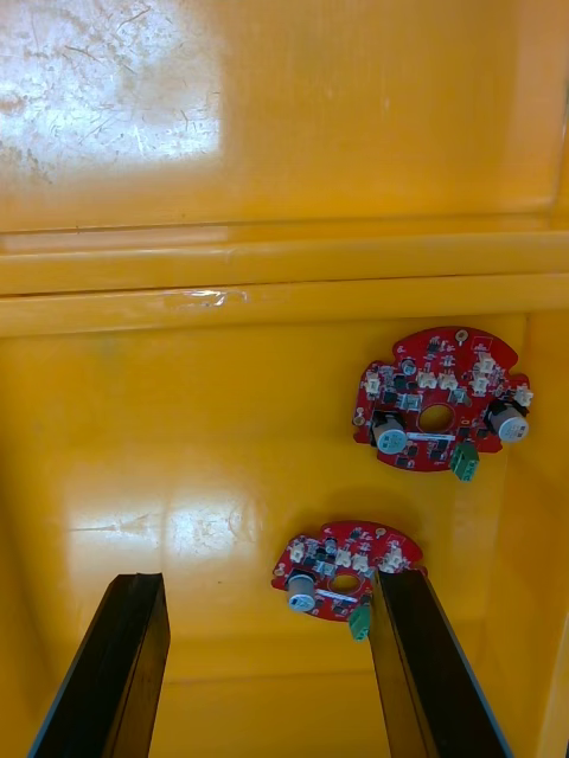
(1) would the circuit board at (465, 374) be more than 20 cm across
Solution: no
